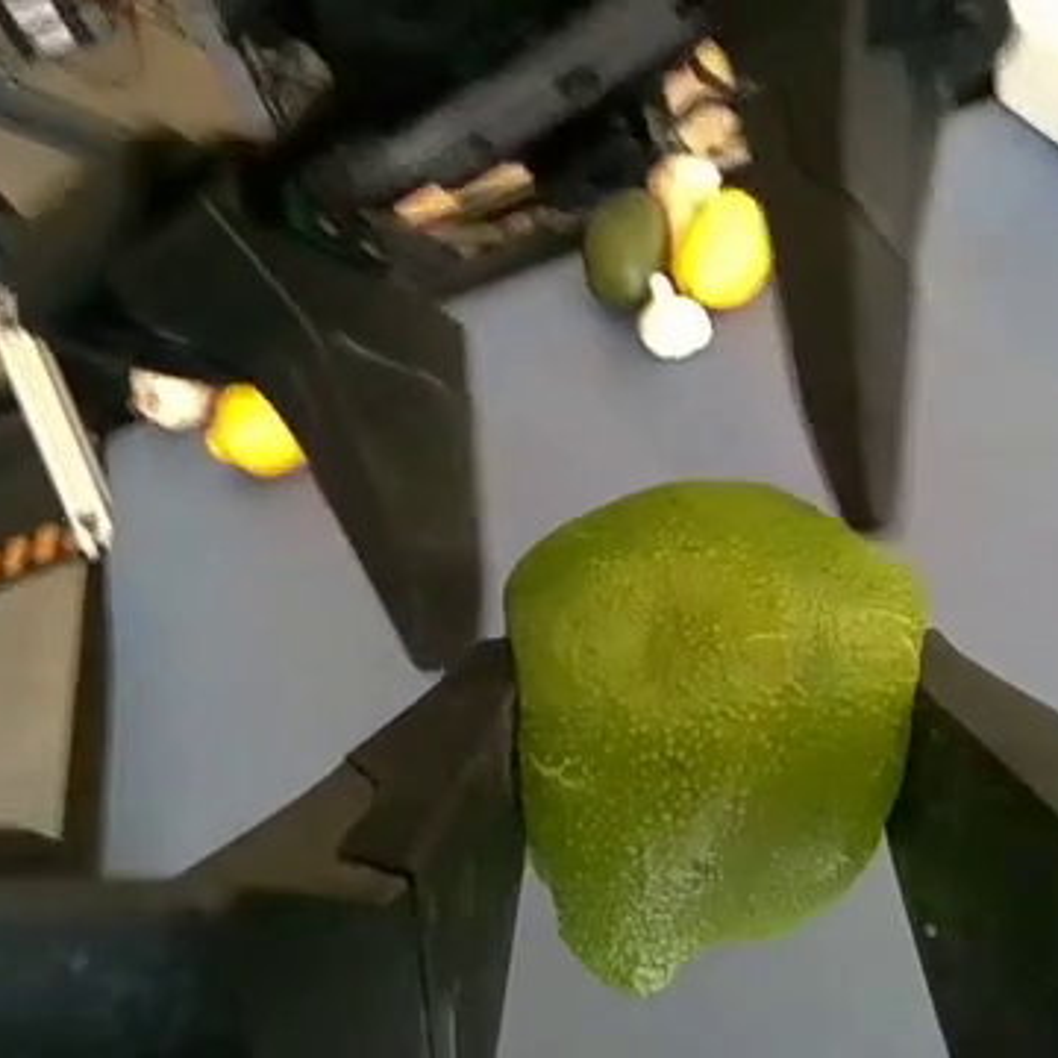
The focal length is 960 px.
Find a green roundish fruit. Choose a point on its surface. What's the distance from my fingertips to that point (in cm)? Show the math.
Where the fingertips would meet: at (668, 699), depth ≈ 10.9 cm
Green roundish fruit: at (712, 706), depth ≈ 9.0 cm
Ahead = object depth − fingertip depth = 9.0 − 10.9 = -1.9 cm
Right of the fingertips ≈ 0.2 cm
Down from the fingertips ≈ -0.2 cm
Straight-line distance = √(ahead² + right² + down²) = √((-1.9)² + 0.2² + (-0.2)²) = 1.9 cm
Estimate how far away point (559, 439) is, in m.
0.502
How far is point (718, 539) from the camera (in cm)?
10.1
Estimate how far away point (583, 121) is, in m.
0.158
